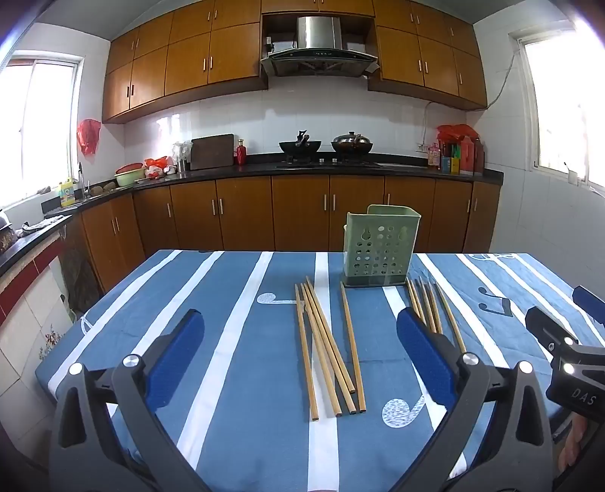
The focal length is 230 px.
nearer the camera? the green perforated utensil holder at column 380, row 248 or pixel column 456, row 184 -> The green perforated utensil holder at column 380, row 248
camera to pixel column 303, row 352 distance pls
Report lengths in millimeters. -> 284 millimeters
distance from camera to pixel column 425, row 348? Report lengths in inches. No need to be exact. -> 3 inches
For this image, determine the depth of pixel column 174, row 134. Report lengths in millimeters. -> 1832 millimeters
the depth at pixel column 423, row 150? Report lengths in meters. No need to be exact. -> 1.88 meters
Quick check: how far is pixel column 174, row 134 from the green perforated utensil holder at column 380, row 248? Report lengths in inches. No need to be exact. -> 90 inches
